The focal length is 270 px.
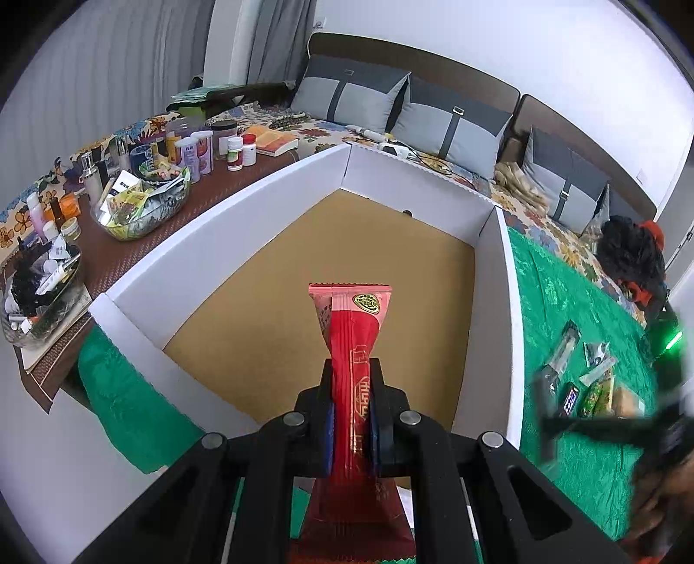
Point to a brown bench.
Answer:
[208,190]

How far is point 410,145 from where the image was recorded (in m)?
1.116

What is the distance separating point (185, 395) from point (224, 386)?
0.103 meters

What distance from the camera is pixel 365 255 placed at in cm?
37.3

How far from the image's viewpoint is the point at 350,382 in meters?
0.099

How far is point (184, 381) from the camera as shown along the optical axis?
4.73 inches

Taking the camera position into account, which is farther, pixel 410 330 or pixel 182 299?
pixel 410 330

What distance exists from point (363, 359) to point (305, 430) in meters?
0.040

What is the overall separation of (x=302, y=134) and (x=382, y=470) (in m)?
1.171

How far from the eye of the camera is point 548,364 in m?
0.301

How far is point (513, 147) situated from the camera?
1082 mm

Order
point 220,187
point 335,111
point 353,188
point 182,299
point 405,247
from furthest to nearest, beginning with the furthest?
point 335,111, point 220,187, point 353,188, point 405,247, point 182,299

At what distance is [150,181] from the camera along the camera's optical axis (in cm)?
42.2

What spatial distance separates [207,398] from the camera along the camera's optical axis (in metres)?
0.119

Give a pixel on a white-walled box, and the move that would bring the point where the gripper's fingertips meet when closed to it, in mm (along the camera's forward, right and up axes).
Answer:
(217, 226), offset (92, -125, 102)

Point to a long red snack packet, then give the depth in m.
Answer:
(351, 346), 0.110 m

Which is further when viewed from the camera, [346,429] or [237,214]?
[237,214]

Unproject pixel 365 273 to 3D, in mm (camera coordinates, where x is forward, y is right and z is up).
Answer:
(350, 20, 33)

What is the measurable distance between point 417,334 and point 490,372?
0.102 metres

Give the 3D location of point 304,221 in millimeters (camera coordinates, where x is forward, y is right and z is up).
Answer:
(396, -71, 118)
